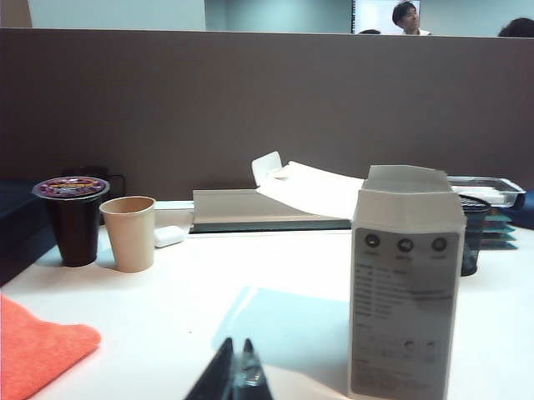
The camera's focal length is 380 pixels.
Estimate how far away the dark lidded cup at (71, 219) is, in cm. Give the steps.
Physical span: about 13.2 cm
Opposite edges: (71, 177), (71, 267)
Apparent span = 267 - 177 = 90 px
Distance from the camera = focal length * physical span / apparent span = 380 * 13.2 / 90 = 55.7 cm
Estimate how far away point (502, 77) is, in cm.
75.3
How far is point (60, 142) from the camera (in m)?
0.727
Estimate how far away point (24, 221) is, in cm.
54.7
